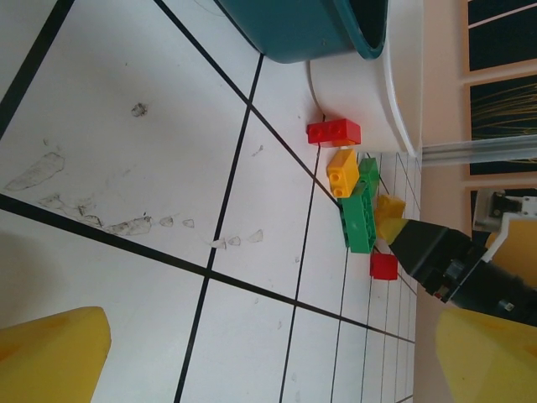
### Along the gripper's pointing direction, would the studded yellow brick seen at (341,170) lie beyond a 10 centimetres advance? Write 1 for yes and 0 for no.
1

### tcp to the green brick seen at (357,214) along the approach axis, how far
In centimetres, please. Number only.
20.7

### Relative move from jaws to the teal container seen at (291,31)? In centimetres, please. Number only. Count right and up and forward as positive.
+1.1, +7.6, +12.2

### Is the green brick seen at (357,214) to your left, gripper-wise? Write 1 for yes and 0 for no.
0

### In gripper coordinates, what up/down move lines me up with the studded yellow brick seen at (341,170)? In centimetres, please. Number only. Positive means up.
-3.0

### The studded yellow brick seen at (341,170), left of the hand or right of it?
right

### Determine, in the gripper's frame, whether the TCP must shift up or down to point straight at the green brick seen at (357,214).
down

